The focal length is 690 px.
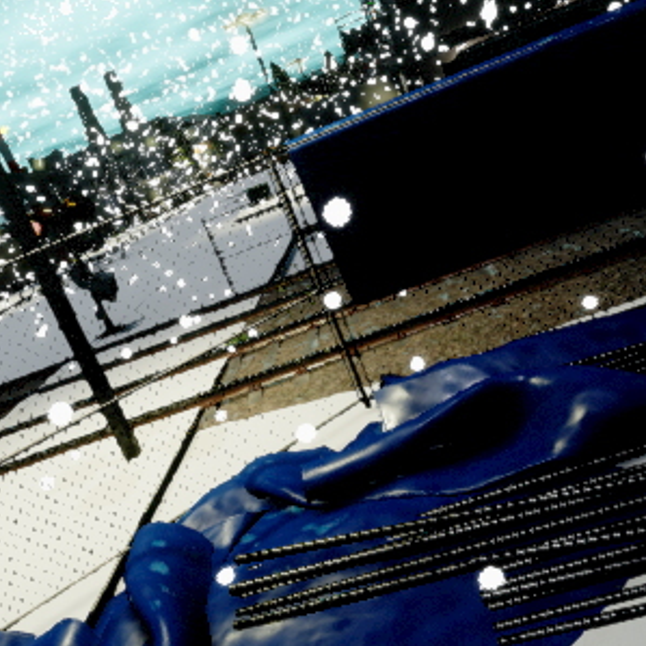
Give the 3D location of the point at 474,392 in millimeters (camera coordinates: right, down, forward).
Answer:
(1313, 597, 6168)

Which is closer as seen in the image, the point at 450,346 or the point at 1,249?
the point at 450,346

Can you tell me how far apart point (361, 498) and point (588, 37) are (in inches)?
193

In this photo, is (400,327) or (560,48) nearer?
(560,48)

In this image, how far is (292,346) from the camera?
11.5 m

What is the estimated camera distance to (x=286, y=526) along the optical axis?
6.27 metres

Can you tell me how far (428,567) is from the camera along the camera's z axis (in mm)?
5018

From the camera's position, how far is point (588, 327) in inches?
287

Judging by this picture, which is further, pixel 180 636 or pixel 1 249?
pixel 1 249

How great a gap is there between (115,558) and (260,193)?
37474 mm

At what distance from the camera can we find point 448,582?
4.90 metres

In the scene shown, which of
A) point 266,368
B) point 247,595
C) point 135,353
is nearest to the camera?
point 247,595

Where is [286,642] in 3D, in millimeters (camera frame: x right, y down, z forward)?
(-270, 2211, 4880)

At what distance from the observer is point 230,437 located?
8974 millimetres

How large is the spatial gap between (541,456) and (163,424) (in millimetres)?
6027

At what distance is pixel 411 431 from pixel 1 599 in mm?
4394

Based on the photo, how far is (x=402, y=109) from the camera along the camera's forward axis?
7.05 metres

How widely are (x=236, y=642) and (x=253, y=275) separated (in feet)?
47.7

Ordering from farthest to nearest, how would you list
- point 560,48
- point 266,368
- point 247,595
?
point 266,368 > point 560,48 > point 247,595

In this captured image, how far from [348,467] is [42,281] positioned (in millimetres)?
4767

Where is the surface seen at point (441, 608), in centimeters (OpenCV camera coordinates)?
(77, 188, 470)

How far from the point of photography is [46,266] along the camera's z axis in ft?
27.6

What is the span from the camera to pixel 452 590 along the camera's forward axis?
15.8ft
